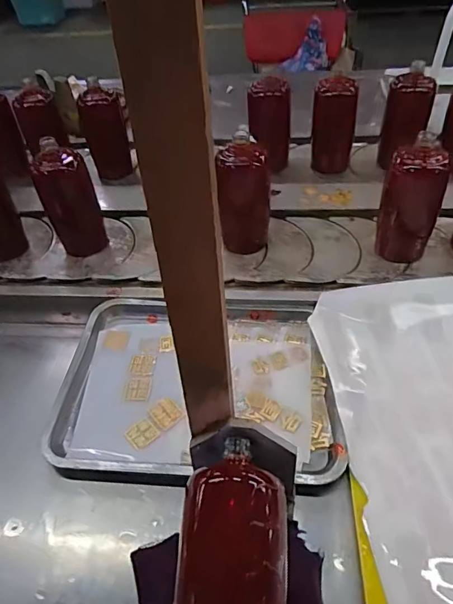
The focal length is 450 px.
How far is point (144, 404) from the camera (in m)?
0.56
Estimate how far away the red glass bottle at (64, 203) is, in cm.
72.8
